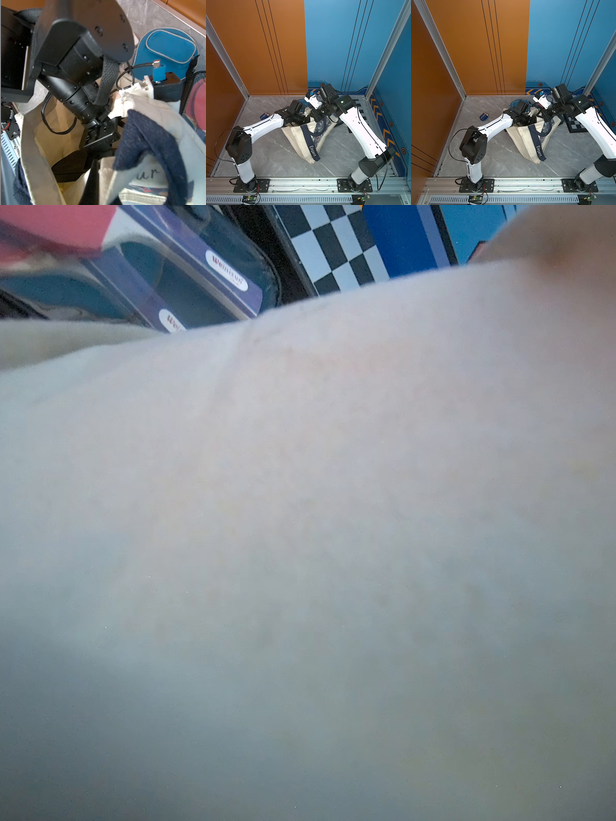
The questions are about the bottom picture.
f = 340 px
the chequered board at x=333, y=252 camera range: 336 mm
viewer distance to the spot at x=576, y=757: 68 mm
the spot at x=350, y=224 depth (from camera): 359 mm
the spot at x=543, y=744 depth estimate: 71 mm
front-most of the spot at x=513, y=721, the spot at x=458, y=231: the spot at x=513, y=721
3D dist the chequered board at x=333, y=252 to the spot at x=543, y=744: 391 mm
